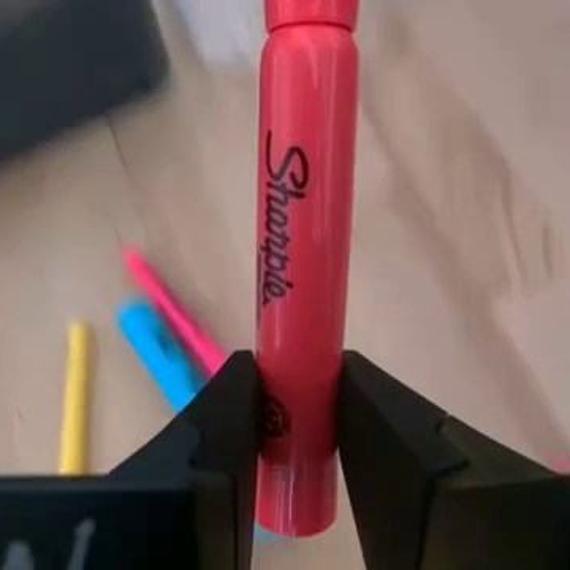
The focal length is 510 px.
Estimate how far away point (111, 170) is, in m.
0.30
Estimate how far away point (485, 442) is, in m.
0.07
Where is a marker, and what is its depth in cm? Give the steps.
Pixel: (309, 53)
Edges: (257, 266), (347, 269)
Size in pixels = √((347 − 257)² + (269 − 266)²) = 90 px
True size ≈ 1.6 cm
Depth = focal length × true size / size in pixels = 510 × 1.6 / 90 = 9.1 cm
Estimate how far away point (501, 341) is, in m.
0.22
